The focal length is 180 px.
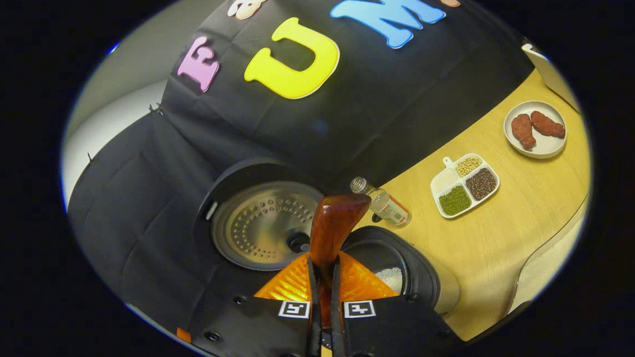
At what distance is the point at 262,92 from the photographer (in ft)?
2.012

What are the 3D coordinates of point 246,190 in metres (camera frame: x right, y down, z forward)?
(-0.093, 0.018, 0.219)

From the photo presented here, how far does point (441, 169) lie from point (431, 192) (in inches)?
3.62

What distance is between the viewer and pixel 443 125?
1.654 ft

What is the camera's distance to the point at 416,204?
45.4 cm

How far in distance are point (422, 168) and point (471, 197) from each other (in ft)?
0.846

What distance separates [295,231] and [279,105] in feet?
1.823

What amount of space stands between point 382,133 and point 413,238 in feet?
1.375

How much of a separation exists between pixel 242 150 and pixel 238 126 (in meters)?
0.131

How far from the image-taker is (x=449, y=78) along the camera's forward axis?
0.391 metres

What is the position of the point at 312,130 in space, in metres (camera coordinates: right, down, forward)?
(-0.020, -0.208, 0.654)

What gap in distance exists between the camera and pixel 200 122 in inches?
30.64

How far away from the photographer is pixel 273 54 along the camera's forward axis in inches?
19.79

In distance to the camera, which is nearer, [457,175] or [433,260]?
[433,260]

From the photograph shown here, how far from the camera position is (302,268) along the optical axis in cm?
10.7

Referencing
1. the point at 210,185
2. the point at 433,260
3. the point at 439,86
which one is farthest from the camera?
the point at 210,185

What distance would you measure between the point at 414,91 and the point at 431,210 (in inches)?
17.44

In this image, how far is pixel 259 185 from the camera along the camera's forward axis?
223 millimetres

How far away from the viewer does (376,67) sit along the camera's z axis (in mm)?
463

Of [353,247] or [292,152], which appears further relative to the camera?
[292,152]

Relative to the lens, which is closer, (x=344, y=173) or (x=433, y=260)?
(x=433, y=260)

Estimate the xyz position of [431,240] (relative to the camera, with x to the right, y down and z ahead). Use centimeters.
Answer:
(26.1, 16.4, 32.6)

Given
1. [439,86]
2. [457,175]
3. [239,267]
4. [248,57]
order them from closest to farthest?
[239,267] < [457,175] < [439,86] < [248,57]
